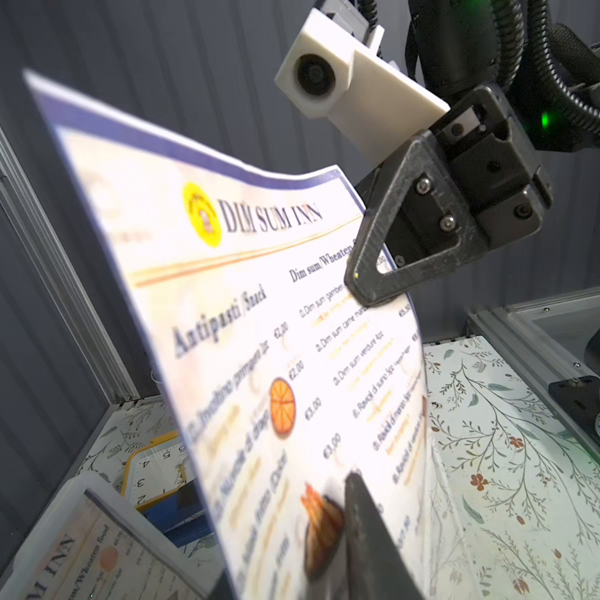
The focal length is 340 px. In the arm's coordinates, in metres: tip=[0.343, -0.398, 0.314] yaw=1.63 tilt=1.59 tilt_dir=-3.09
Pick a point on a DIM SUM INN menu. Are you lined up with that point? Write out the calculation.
DIM SUM INN menu: at (292, 371)
Going straight down, the gripper lands at: (311, 489)
Error right in the picture ≈ 0.000 m
Error up in the picture ≈ 0.017 m
Picture right, in the arm's axes = (cos(yaw), sin(yaw)) = (cos(1.63), sin(1.63)) = (-0.059, 0.998)
Picture up, in the arm's axes = (-sin(yaw), cos(yaw)) = (-0.998, -0.059)
Move = error right × picture right + error up × picture up = 0.000 × (-0.059, 0.998) + 0.017 × (-0.998, -0.059) = (-0.017, -0.001) m
New position = tip + move = (0.343, -0.398) + (-0.017, -0.001) = (0.326, -0.399) m
Length of the move = √((-0.017)² + (-0.001)²) = 0.017 m
Lined up (within 0.02 m)? 0.017 < 0.02, so yes
